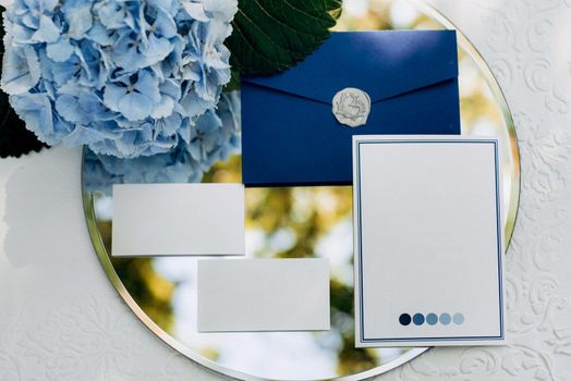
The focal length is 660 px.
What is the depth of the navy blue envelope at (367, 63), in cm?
64.6
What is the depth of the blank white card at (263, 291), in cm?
64.3
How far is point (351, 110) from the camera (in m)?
0.644
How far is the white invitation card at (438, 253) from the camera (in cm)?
62.5
